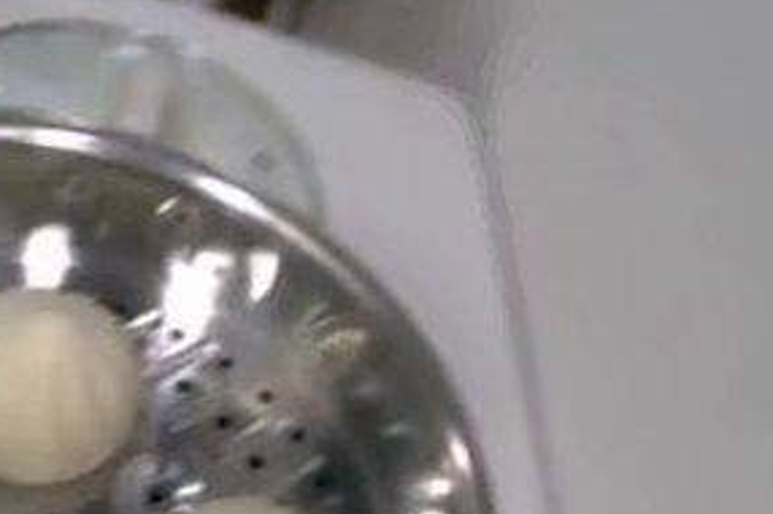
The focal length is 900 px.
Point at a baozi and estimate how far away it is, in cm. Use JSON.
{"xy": [33, 388], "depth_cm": 31.1}
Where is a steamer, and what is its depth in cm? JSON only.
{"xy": [425, 461], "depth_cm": 33.9}
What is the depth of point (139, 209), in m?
0.371
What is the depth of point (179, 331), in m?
0.389
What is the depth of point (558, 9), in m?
0.751
